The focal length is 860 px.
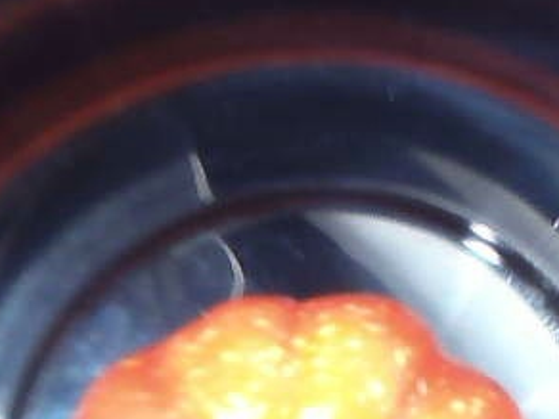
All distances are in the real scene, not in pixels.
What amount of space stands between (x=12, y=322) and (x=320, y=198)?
68 millimetres

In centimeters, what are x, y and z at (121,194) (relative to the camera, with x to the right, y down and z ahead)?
(-3.1, -0.3, 17.1)

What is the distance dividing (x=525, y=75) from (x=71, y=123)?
8.3cm

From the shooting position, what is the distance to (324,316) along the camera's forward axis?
110 millimetres

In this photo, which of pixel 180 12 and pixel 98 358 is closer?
pixel 180 12

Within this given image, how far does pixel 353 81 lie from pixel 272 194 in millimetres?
30

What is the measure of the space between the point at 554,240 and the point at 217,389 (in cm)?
10.0

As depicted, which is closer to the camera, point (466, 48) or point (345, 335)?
point (345, 335)

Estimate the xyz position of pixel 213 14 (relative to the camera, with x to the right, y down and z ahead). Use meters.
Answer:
(-0.011, -0.034, 0.152)

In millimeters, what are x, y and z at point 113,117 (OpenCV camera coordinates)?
(-31, -17, 162)

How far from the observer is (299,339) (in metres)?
0.108

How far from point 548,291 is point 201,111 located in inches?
3.28

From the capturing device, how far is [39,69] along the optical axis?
147 mm

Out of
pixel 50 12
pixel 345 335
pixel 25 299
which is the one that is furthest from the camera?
pixel 25 299

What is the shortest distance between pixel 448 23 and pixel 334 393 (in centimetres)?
7.8

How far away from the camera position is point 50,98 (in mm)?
153

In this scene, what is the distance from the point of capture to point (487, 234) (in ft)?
0.608

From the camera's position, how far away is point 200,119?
17.0 centimetres

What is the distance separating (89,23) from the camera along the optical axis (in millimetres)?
145

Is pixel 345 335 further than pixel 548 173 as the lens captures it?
No

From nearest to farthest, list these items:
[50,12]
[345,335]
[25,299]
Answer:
[345,335]
[50,12]
[25,299]

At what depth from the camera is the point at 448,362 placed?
4.42 inches

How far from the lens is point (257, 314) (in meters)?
0.112
